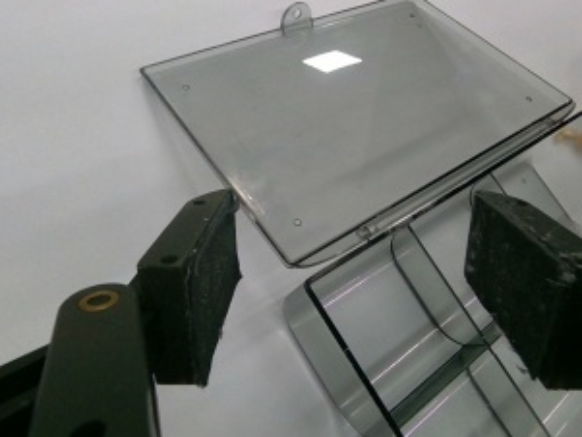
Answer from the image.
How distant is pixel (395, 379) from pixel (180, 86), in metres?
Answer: around 0.168 m
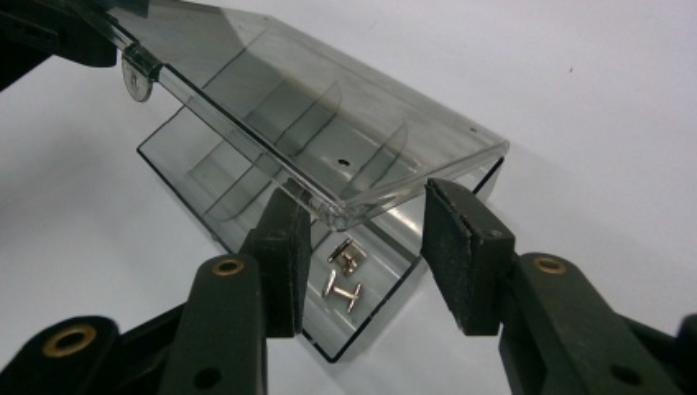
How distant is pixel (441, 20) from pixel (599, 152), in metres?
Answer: around 0.151 m
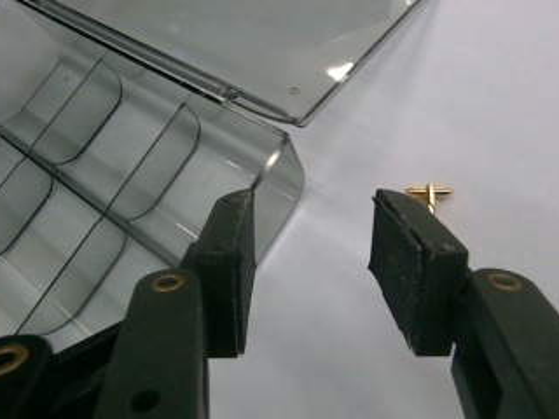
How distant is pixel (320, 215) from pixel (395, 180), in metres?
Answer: around 0.035 m
